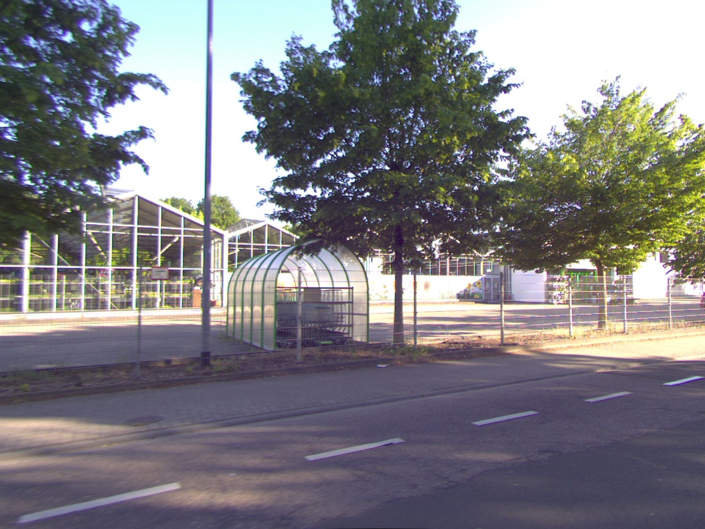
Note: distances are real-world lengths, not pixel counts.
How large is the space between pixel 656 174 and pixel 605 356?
207 inches

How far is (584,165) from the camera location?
1231 centimetres

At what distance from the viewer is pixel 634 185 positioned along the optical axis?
10607mm

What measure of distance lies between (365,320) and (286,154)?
159 inches

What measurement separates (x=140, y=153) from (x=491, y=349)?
8021 mm

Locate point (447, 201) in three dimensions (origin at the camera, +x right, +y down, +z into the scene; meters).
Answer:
(1.97, -1.25, 8.86)

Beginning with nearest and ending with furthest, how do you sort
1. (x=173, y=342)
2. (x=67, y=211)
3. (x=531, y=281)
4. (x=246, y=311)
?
1. (x=67, y=211)
2. (x=173, y=342)
3. (x=246, y=311)
4. (x=531, y=281)

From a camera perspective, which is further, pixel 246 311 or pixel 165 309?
pixel 165 309

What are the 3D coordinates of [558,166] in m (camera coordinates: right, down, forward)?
(5.37, -2.46, 11.01)

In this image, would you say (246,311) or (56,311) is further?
(56,311)

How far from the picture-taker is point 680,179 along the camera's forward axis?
1160cm

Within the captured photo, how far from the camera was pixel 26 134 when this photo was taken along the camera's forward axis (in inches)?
255

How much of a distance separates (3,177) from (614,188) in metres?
12.5

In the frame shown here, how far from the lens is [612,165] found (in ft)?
40.5

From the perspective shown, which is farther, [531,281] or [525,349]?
[531,281]

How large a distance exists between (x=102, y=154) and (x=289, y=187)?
3351 mm

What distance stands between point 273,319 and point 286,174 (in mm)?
2910

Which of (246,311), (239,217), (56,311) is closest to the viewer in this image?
(246,311)

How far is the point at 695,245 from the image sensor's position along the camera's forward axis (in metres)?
16.1

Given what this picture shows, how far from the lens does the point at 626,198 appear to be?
1125 centimetres

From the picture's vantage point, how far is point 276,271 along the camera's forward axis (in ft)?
30.7

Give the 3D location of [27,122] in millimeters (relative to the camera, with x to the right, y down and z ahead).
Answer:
(-5370, -2260, 7589)

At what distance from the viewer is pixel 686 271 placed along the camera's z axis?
56.5 feet
